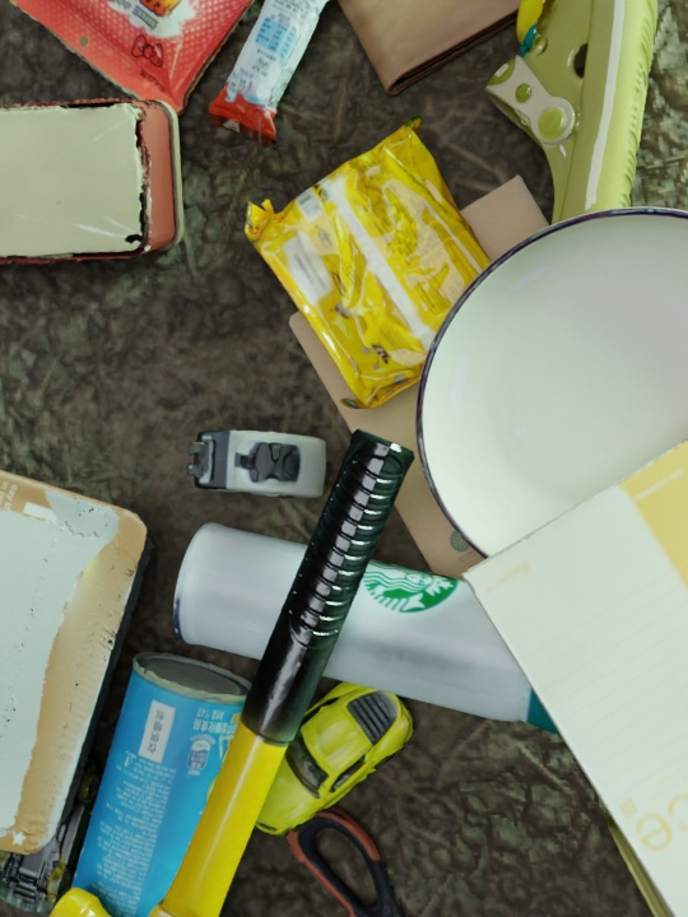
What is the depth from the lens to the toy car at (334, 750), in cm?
62.0
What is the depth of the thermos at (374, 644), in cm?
59.5
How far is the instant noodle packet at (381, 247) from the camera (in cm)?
61.1
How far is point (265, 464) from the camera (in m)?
0.606
